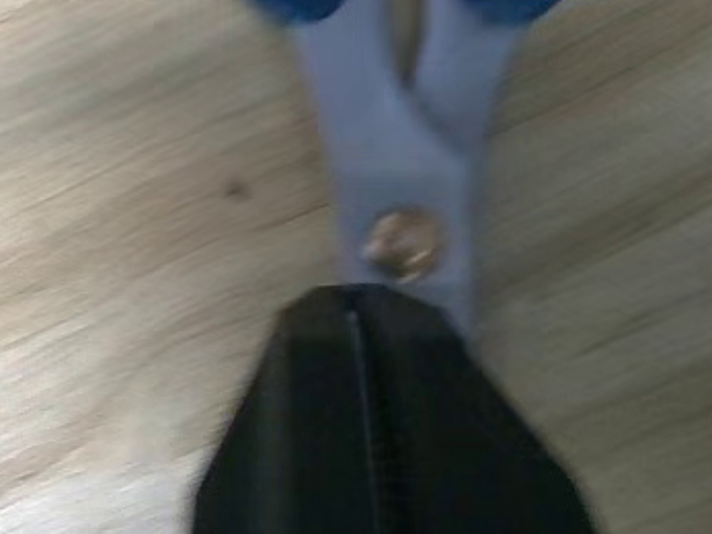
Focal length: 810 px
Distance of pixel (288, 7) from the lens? ~10.7 cm
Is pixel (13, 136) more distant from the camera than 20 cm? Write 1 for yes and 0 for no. 0
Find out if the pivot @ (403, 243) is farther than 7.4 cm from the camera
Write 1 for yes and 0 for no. 1
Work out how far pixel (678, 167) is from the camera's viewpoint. ~11.7 cm
